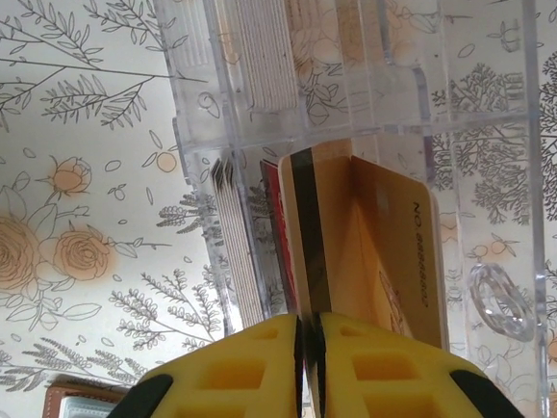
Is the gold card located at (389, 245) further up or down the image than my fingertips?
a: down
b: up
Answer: b: up
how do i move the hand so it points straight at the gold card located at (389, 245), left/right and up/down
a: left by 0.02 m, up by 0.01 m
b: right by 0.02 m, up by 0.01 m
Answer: b: right by 0.02 m, up by 0.01 m
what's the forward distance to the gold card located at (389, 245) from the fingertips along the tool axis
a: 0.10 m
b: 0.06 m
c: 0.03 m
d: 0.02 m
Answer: d: 0.02 m
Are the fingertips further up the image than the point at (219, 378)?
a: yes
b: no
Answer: a: yes
